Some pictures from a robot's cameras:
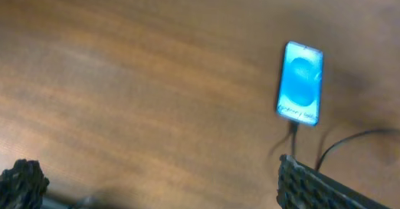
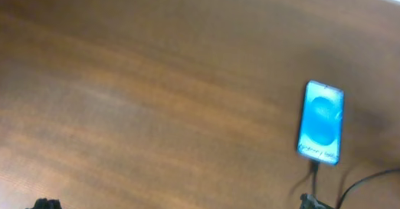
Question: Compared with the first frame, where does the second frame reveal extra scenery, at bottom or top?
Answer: Top.

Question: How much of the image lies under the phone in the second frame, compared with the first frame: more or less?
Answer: Less.

